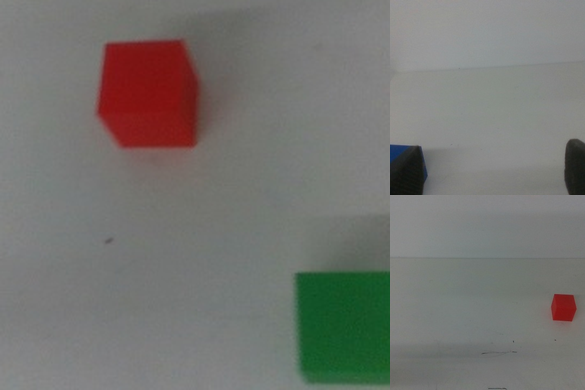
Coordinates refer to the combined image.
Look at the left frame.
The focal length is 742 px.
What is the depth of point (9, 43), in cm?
54.0
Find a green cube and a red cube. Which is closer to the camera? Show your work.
Green cube: at (349, 328), depth ≈ 35.2 cm
Red cube: at (148, 94), depth ≈ 43.1 cm
Depths: 35.2 < 43.1
Closer: green cube
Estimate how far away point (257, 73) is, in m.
0.477
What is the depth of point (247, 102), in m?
0.470
